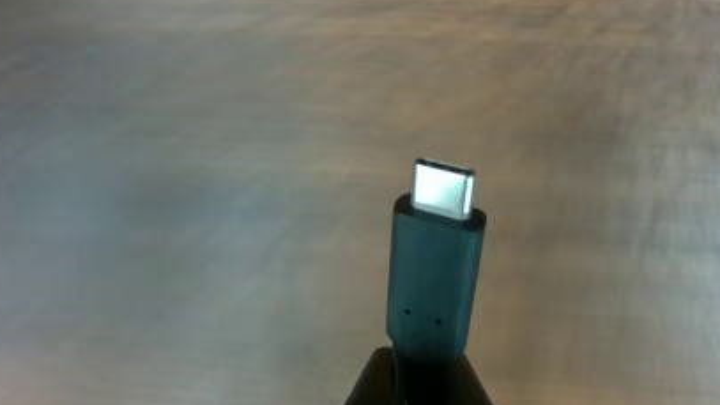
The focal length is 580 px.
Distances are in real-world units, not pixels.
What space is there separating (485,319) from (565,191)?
0.039 metres

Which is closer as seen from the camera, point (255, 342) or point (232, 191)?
point (232, 191)

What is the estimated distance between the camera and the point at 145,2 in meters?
0.110

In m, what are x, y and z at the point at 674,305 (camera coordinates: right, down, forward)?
(0.072, 0.024, 0.126)

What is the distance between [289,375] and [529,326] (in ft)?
0.212

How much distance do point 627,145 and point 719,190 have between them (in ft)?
0.073

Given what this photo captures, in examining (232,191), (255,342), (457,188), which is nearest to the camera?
(457,188)

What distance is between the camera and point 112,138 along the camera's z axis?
127 millimetres

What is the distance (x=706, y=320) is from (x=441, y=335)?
0.259ft

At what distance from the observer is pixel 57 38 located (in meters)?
0.117

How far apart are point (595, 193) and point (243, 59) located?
76 mm

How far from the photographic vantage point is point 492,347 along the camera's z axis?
14.1cm

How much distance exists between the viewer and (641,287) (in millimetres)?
125

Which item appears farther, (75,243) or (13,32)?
(75,243)

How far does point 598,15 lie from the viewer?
0.316 feet

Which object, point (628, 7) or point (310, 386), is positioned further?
point (310, 386)

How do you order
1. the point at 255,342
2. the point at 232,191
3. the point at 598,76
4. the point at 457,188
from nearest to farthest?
1. the point at 457,188
2. the point at 598,76
3. the point at 232,191
4. the point at 255,342

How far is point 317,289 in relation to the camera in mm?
140

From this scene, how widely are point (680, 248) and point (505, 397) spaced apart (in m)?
0.060

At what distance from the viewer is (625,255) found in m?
0.121

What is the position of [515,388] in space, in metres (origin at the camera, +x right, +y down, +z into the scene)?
(0.040, 0.048, 0.147)

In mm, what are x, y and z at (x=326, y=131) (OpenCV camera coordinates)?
(-6, -15, 118)

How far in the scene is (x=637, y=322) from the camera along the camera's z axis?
0.427 feet
